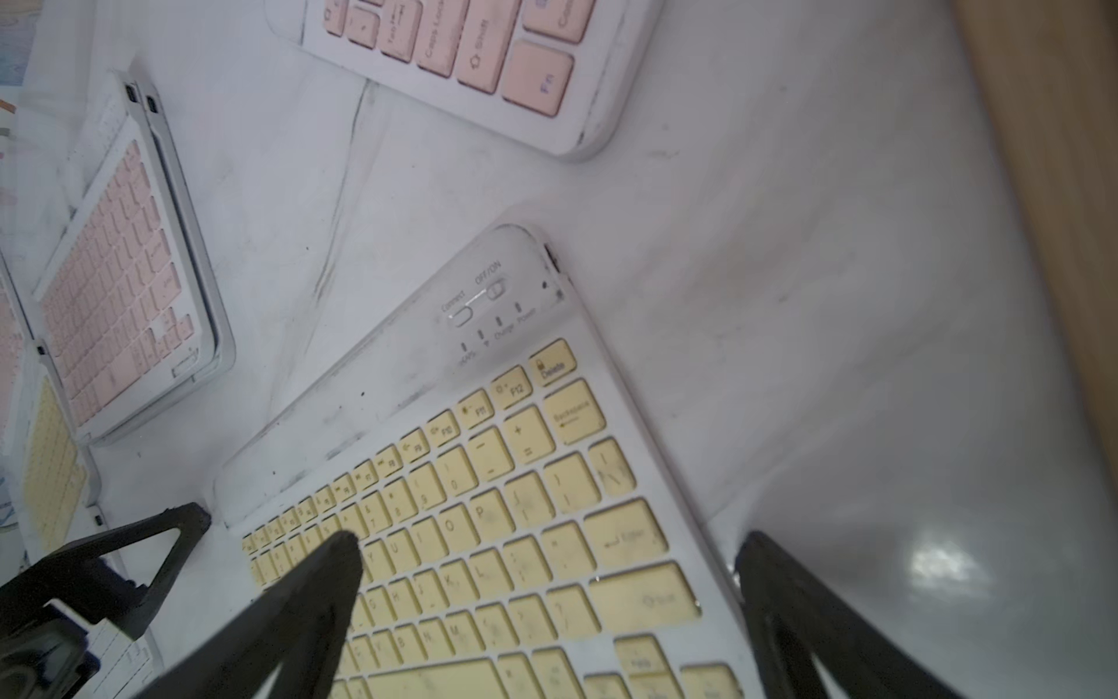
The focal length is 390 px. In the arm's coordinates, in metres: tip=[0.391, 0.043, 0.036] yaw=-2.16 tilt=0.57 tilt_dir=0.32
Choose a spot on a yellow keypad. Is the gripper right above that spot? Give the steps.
Yellow keypad: pixel (510, 389)
Where the gripper would land: (586, 507)
Error right in the picture ≈ -0.027 m
Error up in the picture ≈ 0.030 m
Picture right, in the arm's axes = (cos(yaw), sin(yaw)) = (cos(-2.16), sin(-2.16)) = (-0.556, -0.831)
Picture up, in the arm's axes = (-sin(yaw), cos(yaw)) = (0.831, -0.556)
Move = error right · picture right + error up · picture up = -0.027 · (-0.556, -0.831) + 0.030 · (0.831, -0.556) = (0.040, 0.006) m
Target = tip + move = (0.391, 0.043) + (0.040, 0.006) = (0.431, 0.049) m
Length of the move = √(0.040² + 0.006²) = 0.040 m
Lined up (within 0.02 m)? 0.040 ≥ 0.02, so no
